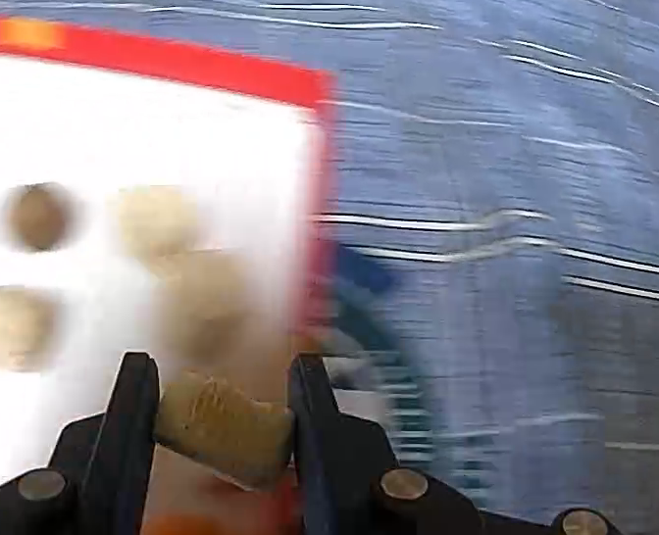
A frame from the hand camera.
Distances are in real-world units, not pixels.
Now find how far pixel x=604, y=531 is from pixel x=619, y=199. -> 22 centimetres
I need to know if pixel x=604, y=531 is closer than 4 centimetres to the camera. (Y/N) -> N
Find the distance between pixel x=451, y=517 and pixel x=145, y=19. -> 28 centimetres
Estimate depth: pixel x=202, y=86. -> 23 centimetres
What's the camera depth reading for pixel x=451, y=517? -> 8 centimetres
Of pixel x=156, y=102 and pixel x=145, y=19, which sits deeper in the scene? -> pixel x=145, y=19
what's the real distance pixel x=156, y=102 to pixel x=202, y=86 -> 2 centimetres
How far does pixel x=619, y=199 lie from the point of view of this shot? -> 26 centimetres
